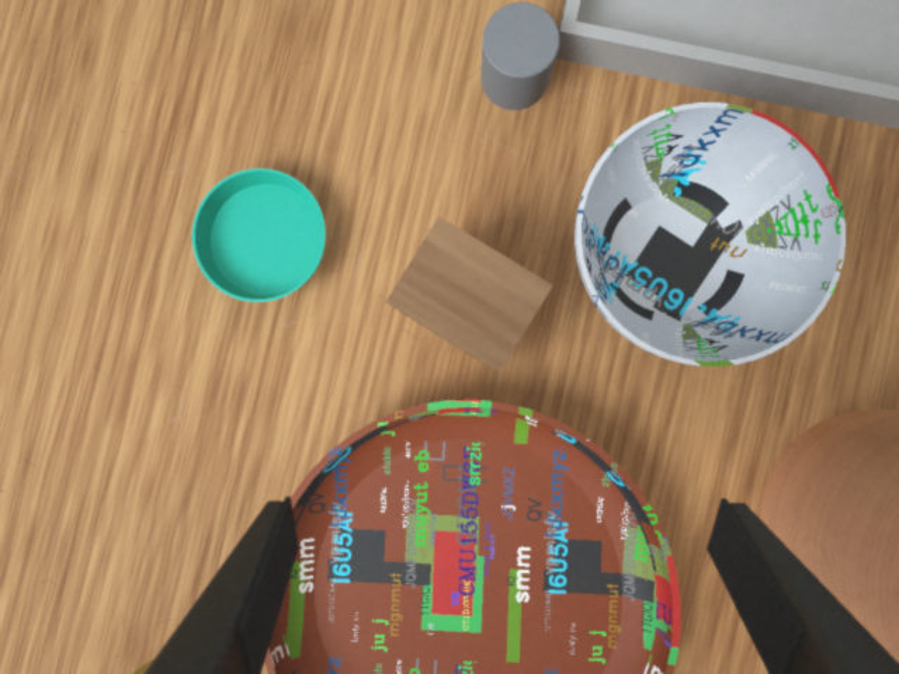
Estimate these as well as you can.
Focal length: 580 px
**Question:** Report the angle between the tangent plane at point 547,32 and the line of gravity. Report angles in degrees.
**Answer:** about 90°

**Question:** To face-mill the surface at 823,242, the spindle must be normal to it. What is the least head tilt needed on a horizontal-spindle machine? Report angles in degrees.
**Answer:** about 12°

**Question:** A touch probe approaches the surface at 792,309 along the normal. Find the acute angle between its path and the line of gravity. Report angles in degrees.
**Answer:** about 74°

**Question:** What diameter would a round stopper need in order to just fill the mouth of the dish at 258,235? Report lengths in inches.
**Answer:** about 1.9 inches

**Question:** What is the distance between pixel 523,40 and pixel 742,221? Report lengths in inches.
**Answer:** about 4.0 inches

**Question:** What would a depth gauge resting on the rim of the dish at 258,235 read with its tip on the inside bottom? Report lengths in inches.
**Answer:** about 0.3 inches

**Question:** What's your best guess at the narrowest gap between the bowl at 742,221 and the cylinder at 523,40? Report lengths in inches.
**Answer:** about 1.5 inches

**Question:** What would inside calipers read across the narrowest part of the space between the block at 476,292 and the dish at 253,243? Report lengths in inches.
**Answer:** about 1.4 inches

